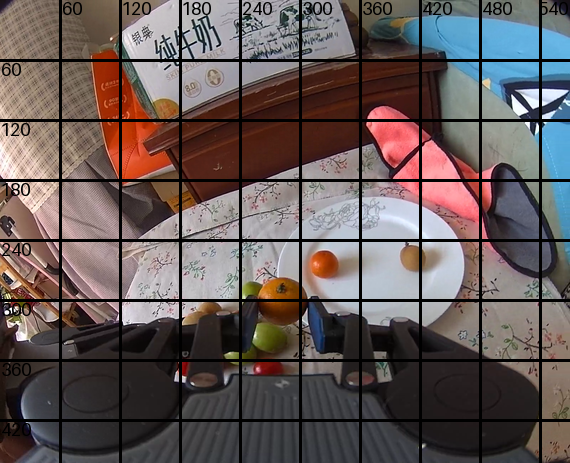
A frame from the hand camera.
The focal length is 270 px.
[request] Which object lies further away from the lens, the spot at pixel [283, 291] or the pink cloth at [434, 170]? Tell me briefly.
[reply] Farther: the pink cloth at [434, 170]
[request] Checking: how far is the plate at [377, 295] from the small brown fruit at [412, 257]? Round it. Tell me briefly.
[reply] About 0.05 metres, straight-line.
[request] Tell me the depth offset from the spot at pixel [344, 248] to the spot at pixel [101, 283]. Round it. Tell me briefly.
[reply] Estimated 0.27 metres.
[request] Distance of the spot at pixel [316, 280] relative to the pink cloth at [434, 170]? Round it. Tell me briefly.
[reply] I'd say 0.23 metres.
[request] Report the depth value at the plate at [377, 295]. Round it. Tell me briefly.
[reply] About 0.24 metres from the camera.
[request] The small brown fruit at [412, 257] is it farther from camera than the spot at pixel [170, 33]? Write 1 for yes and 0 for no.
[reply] 0
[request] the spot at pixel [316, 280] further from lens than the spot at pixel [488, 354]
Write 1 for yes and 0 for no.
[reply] 1
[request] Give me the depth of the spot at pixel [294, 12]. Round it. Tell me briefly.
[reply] Somewhere near 0.29 metres.
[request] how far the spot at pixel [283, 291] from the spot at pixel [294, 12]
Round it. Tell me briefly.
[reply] It's about 0.39 metres.
